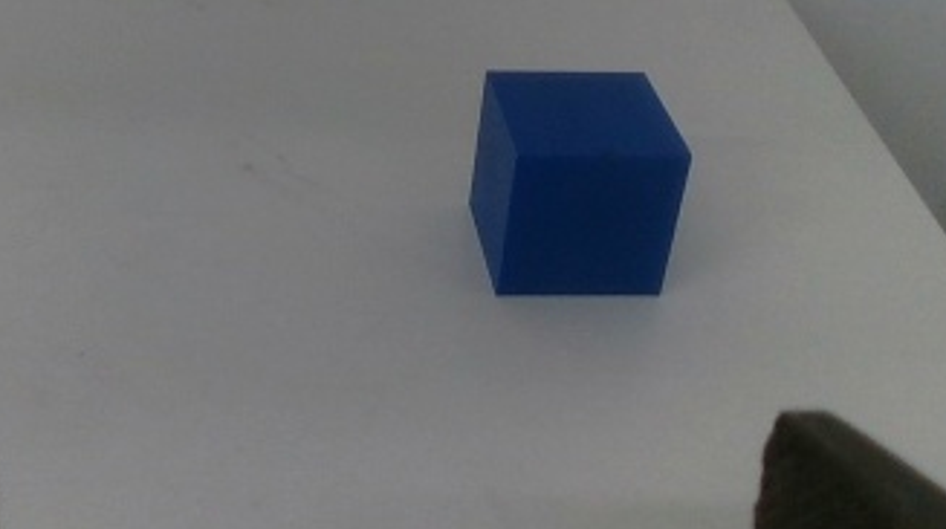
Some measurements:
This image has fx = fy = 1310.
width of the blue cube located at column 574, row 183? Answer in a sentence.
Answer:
From the image, the width of the blue cube located at column 574, row 183 is estimated at 6.7 centimetres.
